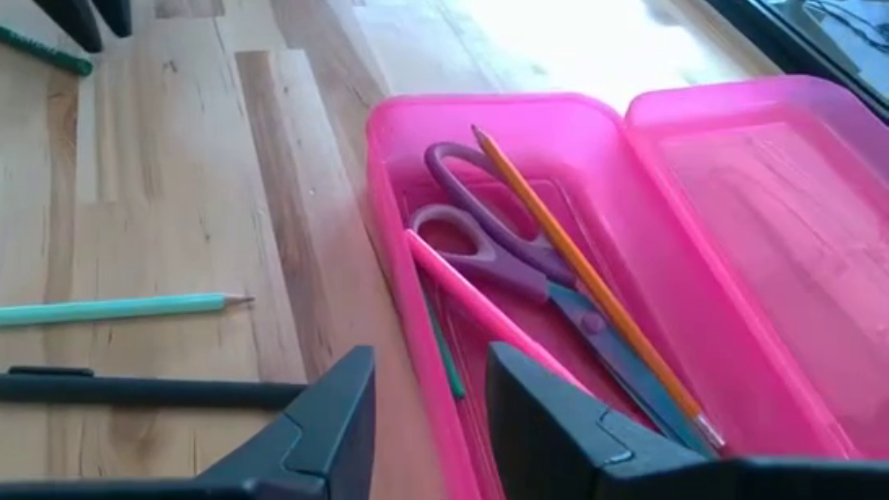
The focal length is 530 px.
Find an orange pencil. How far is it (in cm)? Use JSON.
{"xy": [582, 266], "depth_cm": 24.6}
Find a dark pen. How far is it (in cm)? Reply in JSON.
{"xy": [126, 393], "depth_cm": 19.3}
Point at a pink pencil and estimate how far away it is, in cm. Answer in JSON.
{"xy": [481, 313], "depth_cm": 22.4}
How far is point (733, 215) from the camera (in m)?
0.299
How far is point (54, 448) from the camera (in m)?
0.184
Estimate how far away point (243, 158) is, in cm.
27.5
